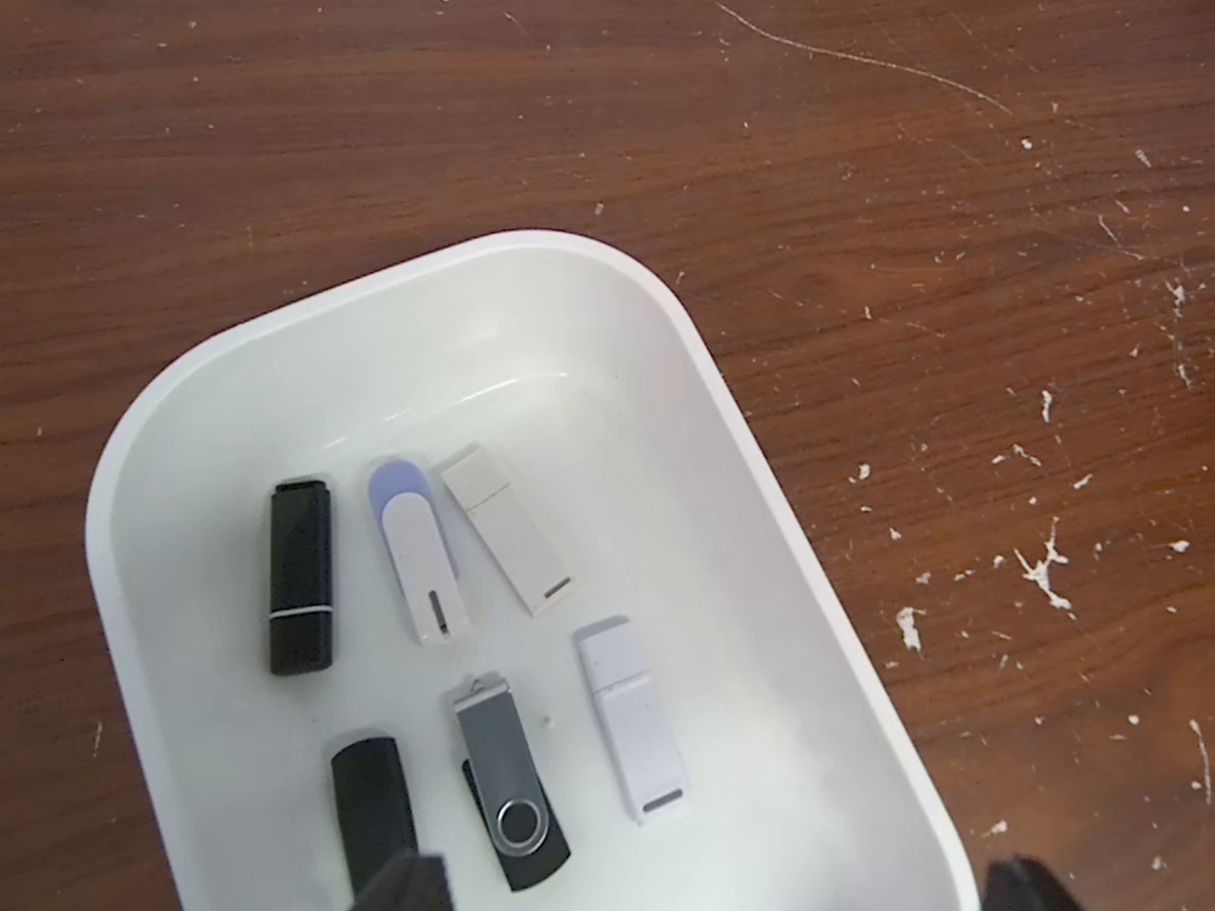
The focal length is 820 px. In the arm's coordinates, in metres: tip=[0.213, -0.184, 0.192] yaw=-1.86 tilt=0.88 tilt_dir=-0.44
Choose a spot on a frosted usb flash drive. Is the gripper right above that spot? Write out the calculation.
Frosted usb flash drive: pixel (472, 477)
Going straight down, the gripper lands at: (616, 799)
Gap right in the picture ≈ -0.054 m
Gap up in the picture ≈ 0.094 m
Picture right, in the arm's axes = (cos(yaw), sin(yaw)) = (cos(-1.86), sin(-1.86)) = (-0.285, -0.958)
Picture up, in the arm's axes = (-sin(yaw), cos(yaw)) = (0.958, -0.285)
Move = gap right × picture right + gap up × picture up = -0.054 × (-0.285, -0.958) + 0.094 × (0.958, -0.285) = (0.105, 0.025) m
Goal = tip + move = (0.213, -0.184) + (0.105, 0.025) = (0.318, -0.159) m
Length of the move = √(0.105² + 0.025²) = 0.108 m
Lined up (within 0.02 m)? 0.108 ≥ 0.02, so no
